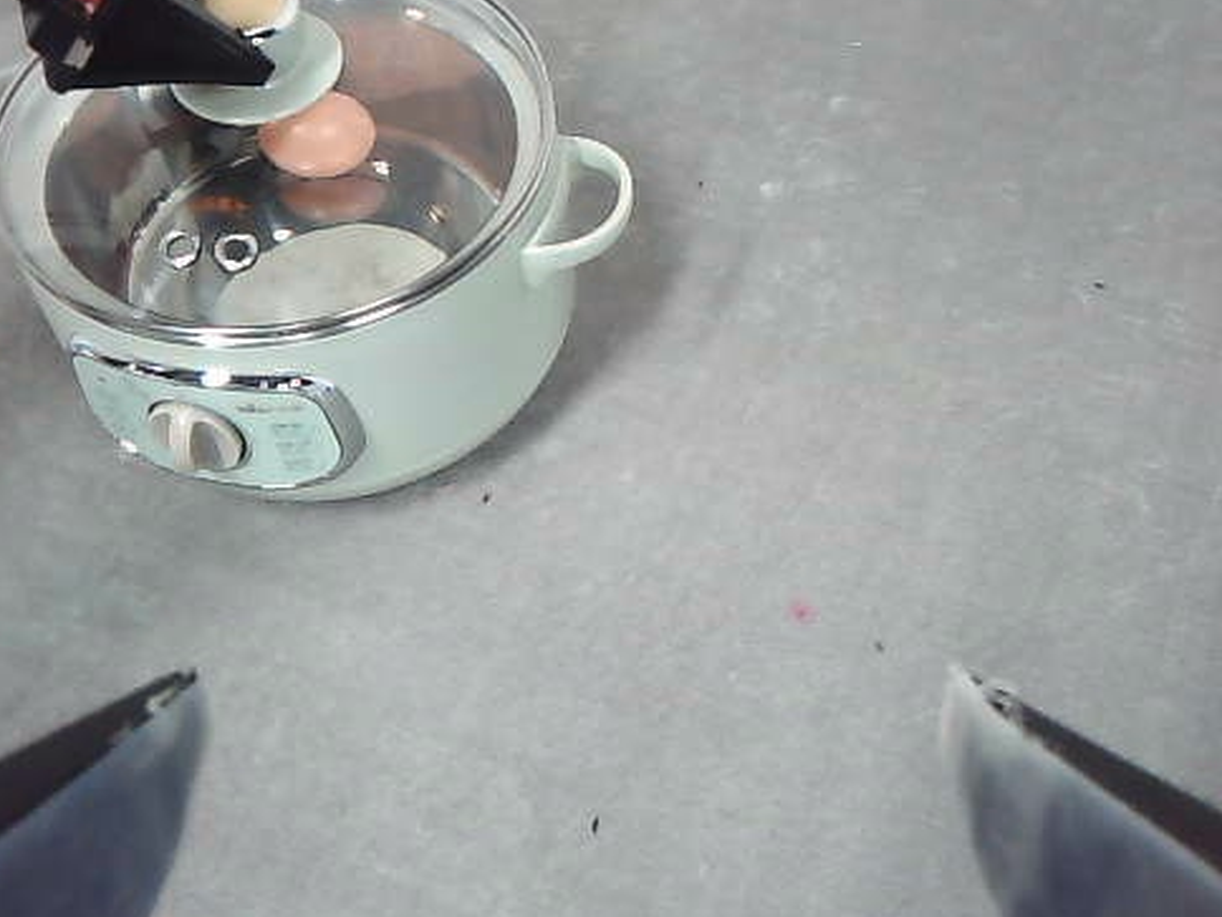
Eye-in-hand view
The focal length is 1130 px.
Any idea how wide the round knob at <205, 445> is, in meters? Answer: 0.036 m
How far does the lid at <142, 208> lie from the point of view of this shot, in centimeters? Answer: 54.7 cm
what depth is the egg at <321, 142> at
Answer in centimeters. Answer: 54.8 cm
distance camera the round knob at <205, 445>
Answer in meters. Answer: 0.465 m
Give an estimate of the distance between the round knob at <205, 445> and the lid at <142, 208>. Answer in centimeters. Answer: 15.4 cm
